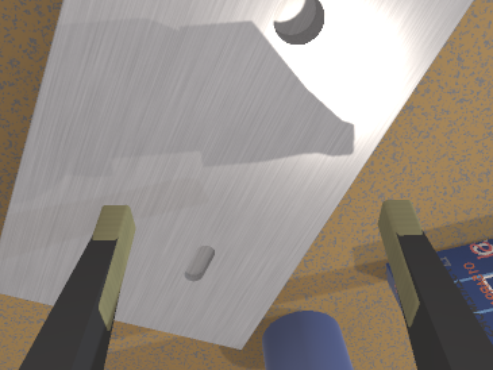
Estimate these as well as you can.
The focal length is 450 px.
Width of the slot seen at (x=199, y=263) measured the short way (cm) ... 0.8
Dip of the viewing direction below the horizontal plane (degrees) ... 56
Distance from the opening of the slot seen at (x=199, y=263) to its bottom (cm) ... 0.4
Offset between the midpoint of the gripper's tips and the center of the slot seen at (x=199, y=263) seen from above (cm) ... 4.8
